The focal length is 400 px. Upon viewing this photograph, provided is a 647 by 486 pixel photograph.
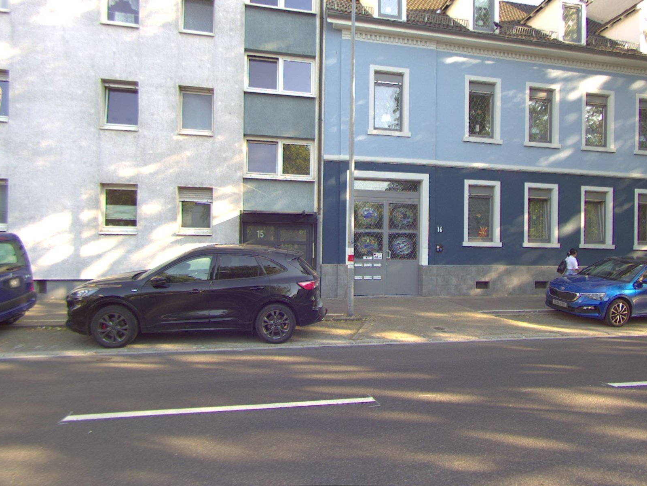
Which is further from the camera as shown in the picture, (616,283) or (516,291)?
(516,291)

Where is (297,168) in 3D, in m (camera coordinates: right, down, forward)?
(-0.96, -2.66, 14.92)

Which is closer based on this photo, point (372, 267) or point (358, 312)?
point (358, 312)

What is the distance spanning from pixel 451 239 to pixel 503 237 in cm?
191

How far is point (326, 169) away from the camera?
12.2m

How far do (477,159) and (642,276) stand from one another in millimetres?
5828

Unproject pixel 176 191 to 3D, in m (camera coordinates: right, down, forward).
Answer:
(-4.20, -1.42, 11.58)

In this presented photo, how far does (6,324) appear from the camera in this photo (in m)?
8.00

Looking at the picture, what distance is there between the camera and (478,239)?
13063 millimetres

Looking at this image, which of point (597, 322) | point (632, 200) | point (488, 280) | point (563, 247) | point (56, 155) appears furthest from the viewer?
point (632, 200)

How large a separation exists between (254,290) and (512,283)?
982cm

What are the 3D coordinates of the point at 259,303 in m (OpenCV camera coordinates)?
(-1.18, 1.06, 7.35)

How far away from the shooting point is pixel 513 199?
13320 millimetres

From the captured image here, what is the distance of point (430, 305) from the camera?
34.0 ft

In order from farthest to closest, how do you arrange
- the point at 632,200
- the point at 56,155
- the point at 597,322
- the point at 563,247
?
the point at 632,200 → the point at 563,247 → the point at 56,155 → the point at 597,322

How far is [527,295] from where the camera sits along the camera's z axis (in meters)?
12.5

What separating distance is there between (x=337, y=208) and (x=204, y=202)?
3.96m

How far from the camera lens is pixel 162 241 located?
11.4m

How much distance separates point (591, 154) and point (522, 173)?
9.52ft

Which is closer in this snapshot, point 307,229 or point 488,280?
point 307,229

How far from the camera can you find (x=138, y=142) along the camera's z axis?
11252 millimetres

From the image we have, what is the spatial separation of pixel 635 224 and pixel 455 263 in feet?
30.2

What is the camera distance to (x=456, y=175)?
1297 cm
